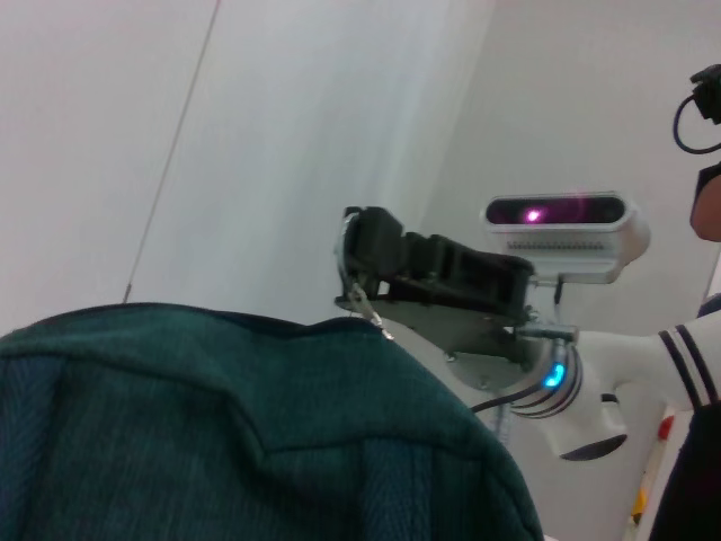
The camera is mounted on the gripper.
### When you look at this photo, can you tell me which of the two, the surface at (309,210) or the surface at (390,161), is positioned farther away from the camera that took it?
surface at (390,161)

### Tell me how far into the scene the surface at (259,77) sits, measured from the camera. In cm, please. Just the number.
71.1

### The surface at (652,20) vs the surface at (348,86): is the first one farther from the camera?
yes

### Which of the surface at (589,158) or the surface at (363,169) is the shorter distance from the camera?
surface at (363,169)

